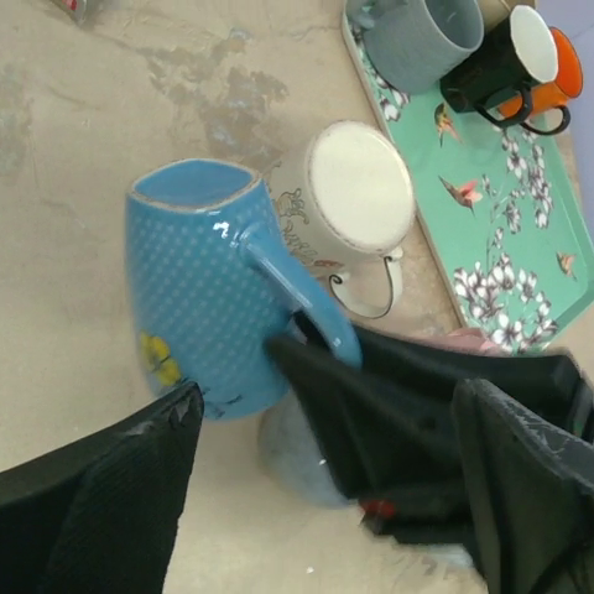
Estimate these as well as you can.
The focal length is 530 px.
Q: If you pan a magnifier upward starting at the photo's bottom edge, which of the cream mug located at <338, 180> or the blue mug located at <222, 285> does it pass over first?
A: the blue mug
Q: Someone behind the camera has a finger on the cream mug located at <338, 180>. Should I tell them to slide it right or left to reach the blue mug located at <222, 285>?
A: left
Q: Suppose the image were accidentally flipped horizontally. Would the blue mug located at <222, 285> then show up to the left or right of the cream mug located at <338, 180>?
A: right
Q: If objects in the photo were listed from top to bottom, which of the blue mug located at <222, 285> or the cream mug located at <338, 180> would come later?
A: the blue mug
